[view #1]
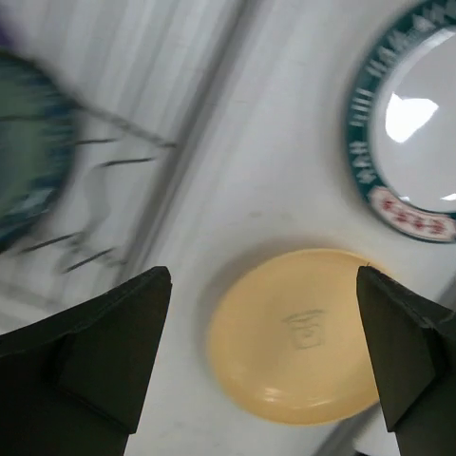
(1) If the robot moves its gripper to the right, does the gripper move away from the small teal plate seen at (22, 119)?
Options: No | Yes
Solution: Yes
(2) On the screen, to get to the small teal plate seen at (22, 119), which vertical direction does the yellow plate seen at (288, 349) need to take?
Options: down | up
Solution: up
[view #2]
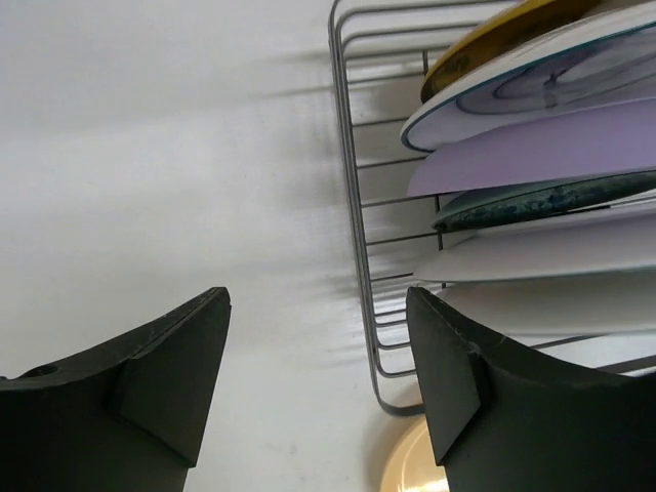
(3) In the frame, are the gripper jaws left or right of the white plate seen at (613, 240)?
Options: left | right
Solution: left
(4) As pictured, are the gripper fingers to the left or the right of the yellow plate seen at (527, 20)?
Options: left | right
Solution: left
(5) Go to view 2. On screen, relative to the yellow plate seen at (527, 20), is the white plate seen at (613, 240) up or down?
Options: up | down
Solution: down
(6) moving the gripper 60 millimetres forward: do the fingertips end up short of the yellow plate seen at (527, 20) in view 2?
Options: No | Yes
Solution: Yes
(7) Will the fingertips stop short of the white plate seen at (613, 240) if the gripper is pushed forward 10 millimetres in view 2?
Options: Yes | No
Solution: Yes
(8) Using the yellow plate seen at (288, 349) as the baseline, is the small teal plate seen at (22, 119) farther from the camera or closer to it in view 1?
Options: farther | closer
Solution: closer
